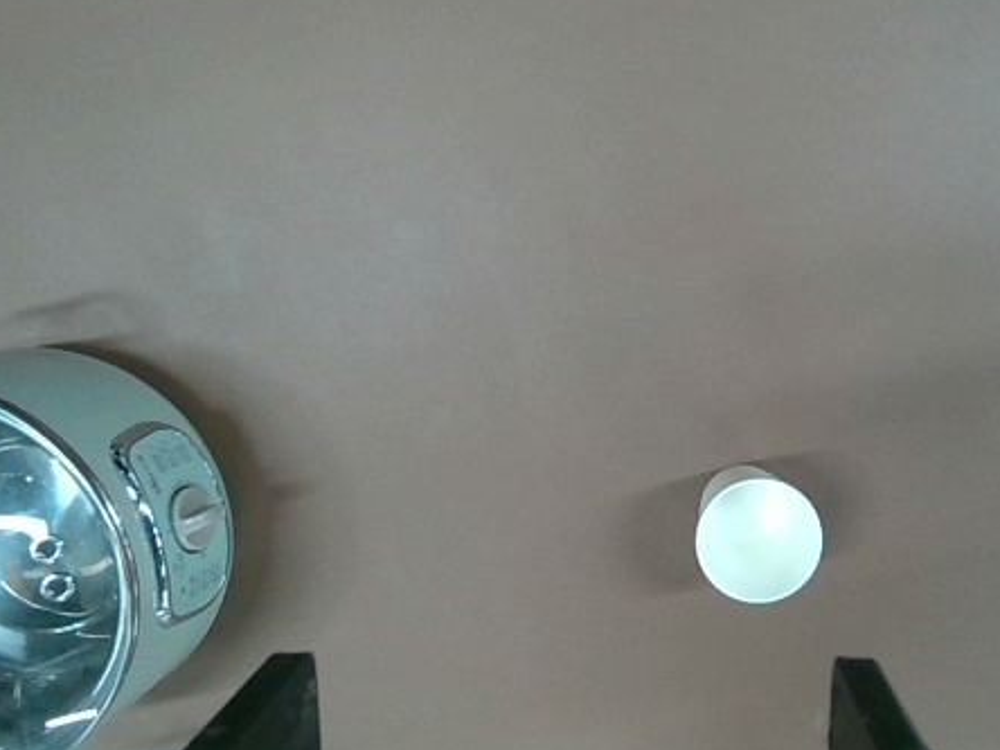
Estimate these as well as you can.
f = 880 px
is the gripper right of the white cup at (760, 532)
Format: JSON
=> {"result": false}
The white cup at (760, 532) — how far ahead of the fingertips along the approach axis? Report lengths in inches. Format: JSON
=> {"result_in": 14.0}
